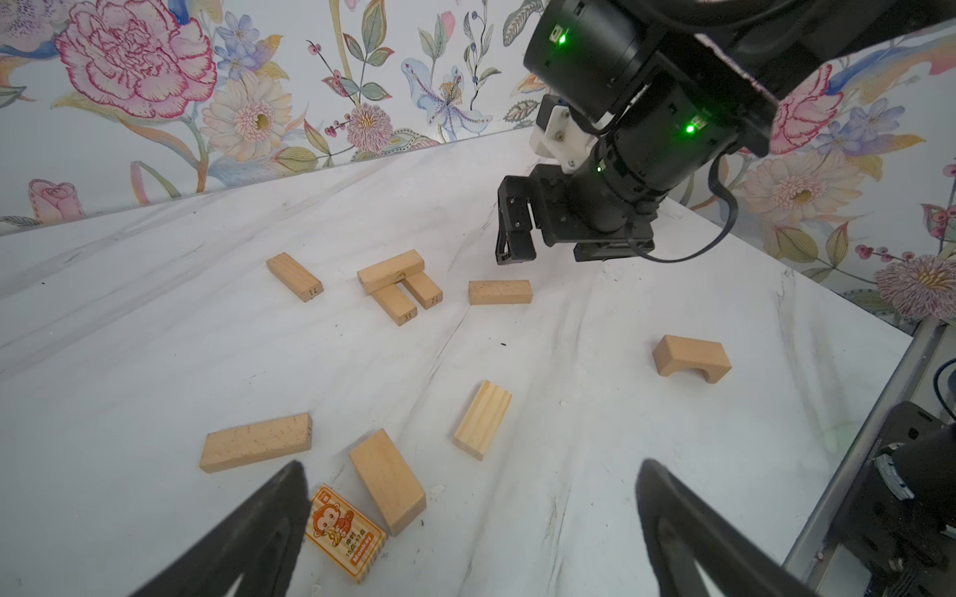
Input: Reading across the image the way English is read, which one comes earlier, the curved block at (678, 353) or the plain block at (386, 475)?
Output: the plain block
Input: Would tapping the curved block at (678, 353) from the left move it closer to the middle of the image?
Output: no
